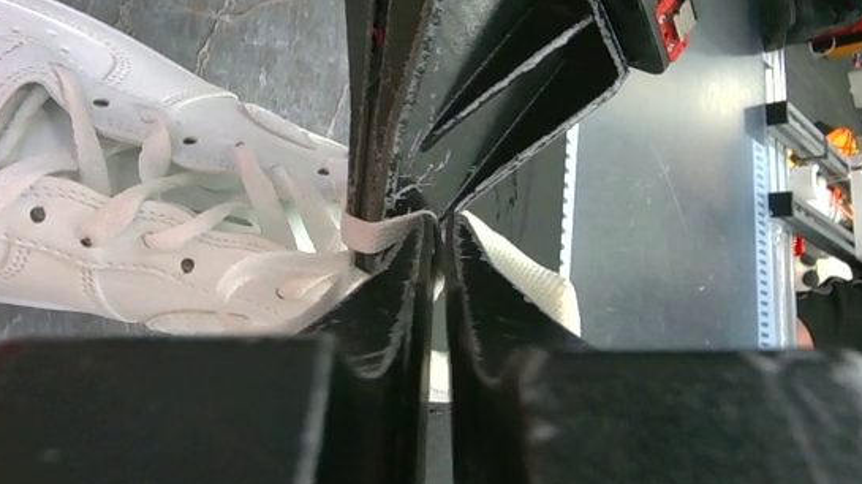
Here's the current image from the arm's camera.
the shoe @ (111, 187) depth along approach from fingertips	16 mm.
hand lateral shift for the shoe @ (111, 187)	Left by 87 mm.
